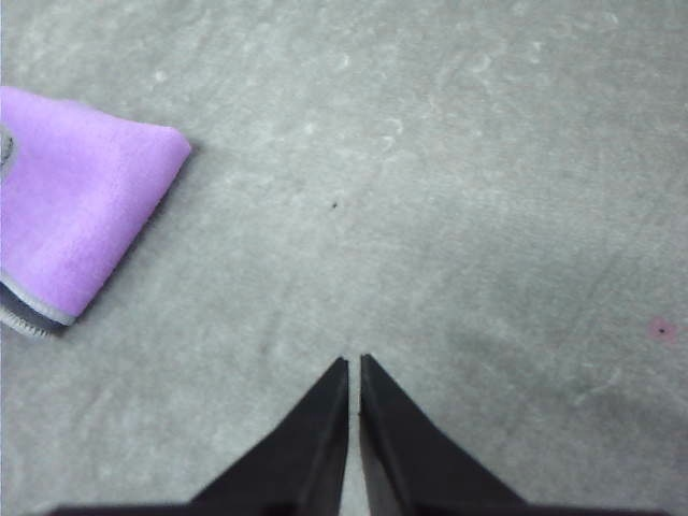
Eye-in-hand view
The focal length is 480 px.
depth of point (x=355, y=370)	117 mm.
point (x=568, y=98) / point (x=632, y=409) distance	156 mm.
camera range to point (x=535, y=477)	185 mm.
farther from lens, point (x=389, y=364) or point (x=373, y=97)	Point (x=373, y=97).
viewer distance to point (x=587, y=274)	214 mm.
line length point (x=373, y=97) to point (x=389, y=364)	157 mm.
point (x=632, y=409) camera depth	188 mm.
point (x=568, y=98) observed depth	255 mm.
